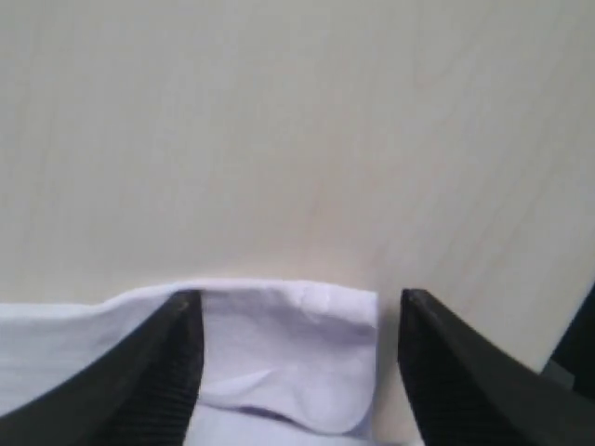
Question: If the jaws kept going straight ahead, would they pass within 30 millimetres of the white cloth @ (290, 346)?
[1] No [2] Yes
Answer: 2

